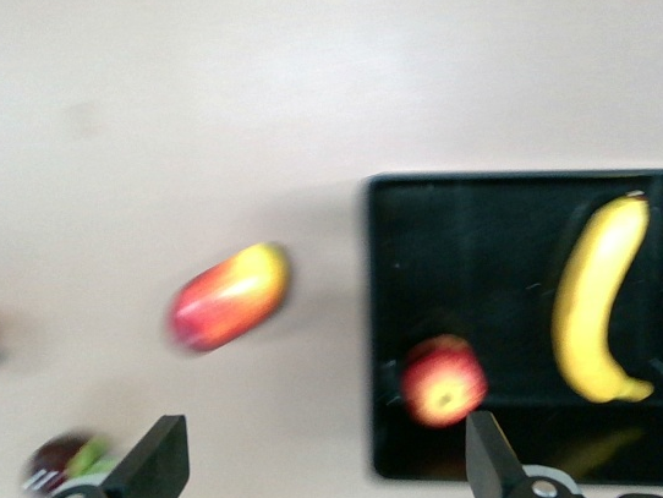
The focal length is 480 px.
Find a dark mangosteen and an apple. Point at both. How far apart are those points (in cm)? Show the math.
Dark mangosteen: at (70, 461), depth ≈ 45.6 cm
Apple: at (444, 379), depth ≈ 39.5 cm
Difference across the image ≈ 36.5 cm
Depth difference = 45.6 - 39.5 = 6.1 cm
Total distance = sqrt(difference across the image^2 + depth difference^2) = sqrt(36.5^2 + 6.1^2) = 37.0 cm
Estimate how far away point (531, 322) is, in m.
0.438
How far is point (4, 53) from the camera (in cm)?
40.9
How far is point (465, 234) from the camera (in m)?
0.422
